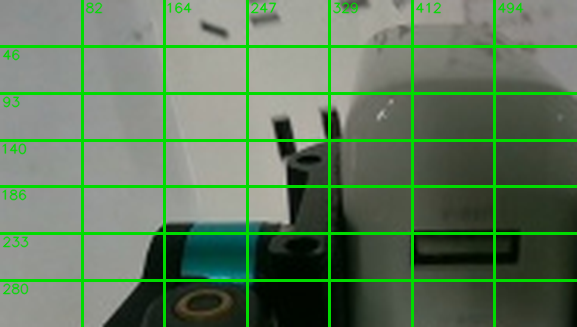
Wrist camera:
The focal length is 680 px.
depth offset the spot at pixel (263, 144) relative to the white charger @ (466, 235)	4.4 in
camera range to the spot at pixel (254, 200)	8.1 in
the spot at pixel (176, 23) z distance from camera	7.7 in
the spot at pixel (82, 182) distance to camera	9.3 in
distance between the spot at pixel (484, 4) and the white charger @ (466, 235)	5.9 in
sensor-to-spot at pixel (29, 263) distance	9.6 in
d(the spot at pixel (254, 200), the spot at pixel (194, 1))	2.3 in
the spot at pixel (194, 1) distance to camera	7.6 in
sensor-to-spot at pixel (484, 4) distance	8.6 in
